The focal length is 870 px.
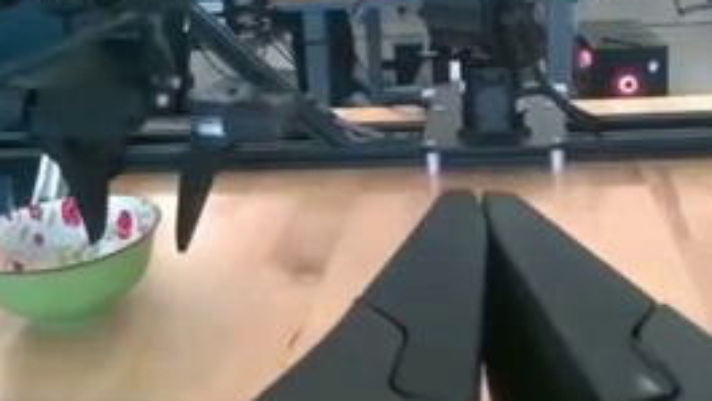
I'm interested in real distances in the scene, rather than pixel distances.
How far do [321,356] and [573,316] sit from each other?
0.022 meters

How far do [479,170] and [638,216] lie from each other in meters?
0.170

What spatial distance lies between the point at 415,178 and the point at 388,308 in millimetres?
743

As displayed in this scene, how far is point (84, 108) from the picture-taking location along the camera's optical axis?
483 millimetres

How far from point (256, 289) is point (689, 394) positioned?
580 mm

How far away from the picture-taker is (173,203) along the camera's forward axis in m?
0.818

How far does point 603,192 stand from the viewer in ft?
2.423

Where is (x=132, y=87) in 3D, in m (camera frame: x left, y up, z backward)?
(0.121, 0.062, -0.479)

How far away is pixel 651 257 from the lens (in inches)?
24.02

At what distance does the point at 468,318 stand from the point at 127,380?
1.603ft

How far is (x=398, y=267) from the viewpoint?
8.3 cm

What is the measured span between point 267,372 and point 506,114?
367 mm

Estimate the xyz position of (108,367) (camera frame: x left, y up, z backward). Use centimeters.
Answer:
(14.8, -9.9, -55.1)

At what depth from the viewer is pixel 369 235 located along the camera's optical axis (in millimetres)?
699

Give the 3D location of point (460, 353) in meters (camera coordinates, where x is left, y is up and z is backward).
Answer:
(-0.008, -0.011, -0.067)

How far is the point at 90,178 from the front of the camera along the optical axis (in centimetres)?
52.0

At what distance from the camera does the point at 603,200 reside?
0.725m

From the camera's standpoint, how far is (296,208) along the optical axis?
0.778 m
